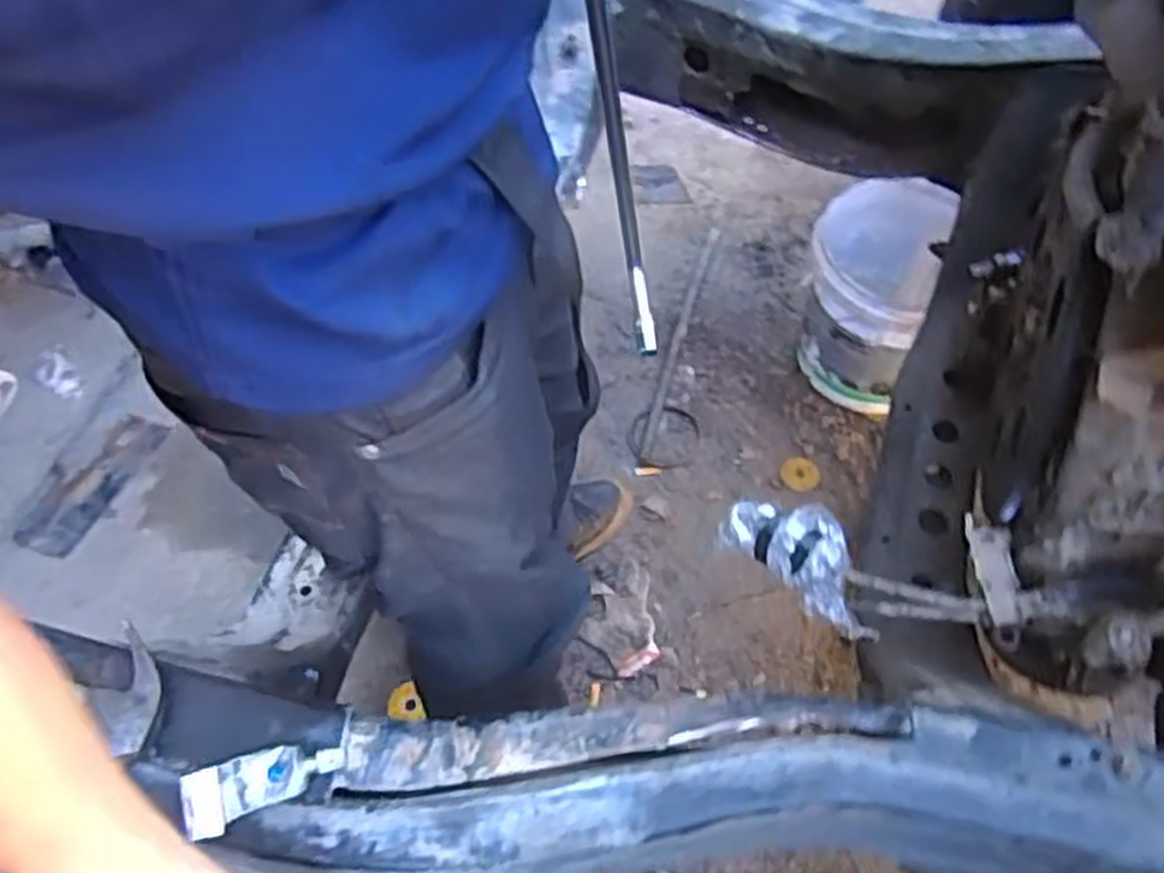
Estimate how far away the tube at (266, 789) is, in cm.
63.6
